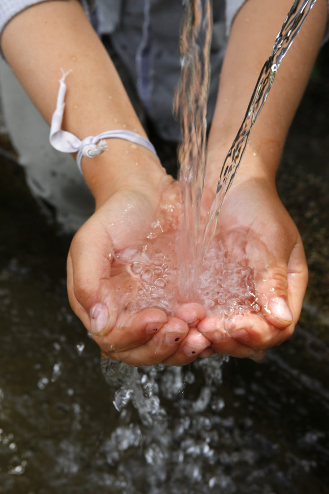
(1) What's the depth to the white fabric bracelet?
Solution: 0.432 metres.
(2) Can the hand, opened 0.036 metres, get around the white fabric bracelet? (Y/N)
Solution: N.
